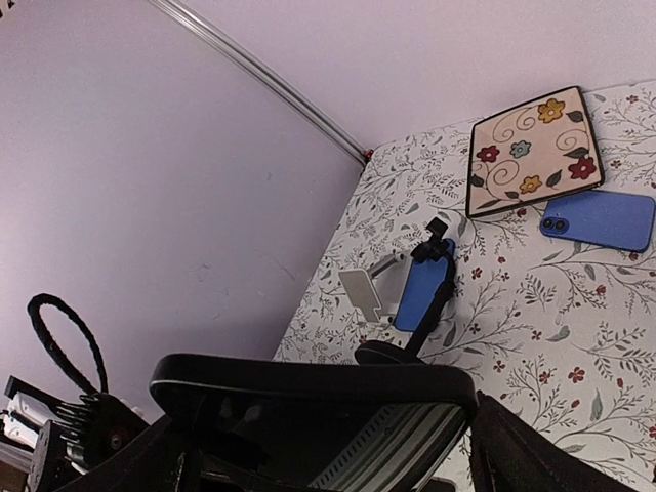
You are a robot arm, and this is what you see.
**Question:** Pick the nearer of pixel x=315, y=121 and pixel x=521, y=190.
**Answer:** pixel x=521, y=190

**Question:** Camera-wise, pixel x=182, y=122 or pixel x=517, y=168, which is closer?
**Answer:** pixel x=517, y=168

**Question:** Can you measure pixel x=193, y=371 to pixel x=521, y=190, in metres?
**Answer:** 0.480 metres

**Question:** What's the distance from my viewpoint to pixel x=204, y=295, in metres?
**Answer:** 0.701 metres

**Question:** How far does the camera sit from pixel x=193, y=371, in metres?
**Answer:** 0.066 metres

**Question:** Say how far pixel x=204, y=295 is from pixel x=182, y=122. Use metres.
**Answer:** 0.370 metres

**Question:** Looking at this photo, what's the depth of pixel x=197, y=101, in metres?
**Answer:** 0.681 metres

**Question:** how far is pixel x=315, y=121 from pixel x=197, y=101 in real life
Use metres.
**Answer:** 0.292 metres

